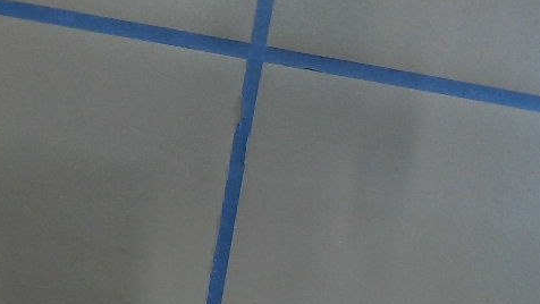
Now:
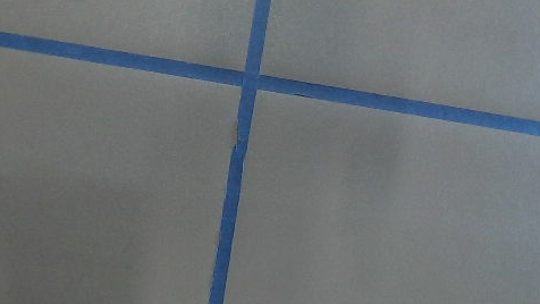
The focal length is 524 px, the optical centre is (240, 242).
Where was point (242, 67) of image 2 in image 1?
[248, 38]
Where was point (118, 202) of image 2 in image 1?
[114, 182]
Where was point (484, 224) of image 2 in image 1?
[503, 210]
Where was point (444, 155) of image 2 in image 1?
[462, 137]
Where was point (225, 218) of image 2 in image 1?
[227, 200]
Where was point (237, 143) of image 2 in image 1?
[241, 120]
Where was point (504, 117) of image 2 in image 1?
[528, 96]
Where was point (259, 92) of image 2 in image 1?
[265, 65]
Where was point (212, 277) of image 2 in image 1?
[213, 263]
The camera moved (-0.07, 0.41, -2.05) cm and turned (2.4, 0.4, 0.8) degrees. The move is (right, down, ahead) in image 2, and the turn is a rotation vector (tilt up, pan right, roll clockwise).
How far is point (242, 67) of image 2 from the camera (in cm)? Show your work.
Match in image 1: (248, 38)
Lens distortion: small
With the camera's turn undone = (248, 38) rotated by (-2.4, -0.4, -0.8) degrees = (242, 63)
Disparity in y = 63 - 67 = -4 px, too small to triangulate
Depth ~ 35.6 cm
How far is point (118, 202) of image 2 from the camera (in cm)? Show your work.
Match in image 1: (114, 182)
Lens distortion: small
With the camera's turn undone = (114, 182) rotated by (-2.4, -0.4, -0.8) degrees = (110, 206)
Disparity in x = 110 - 118 = -8 px, too small to triangulate
Depth ~ 35.5 cm
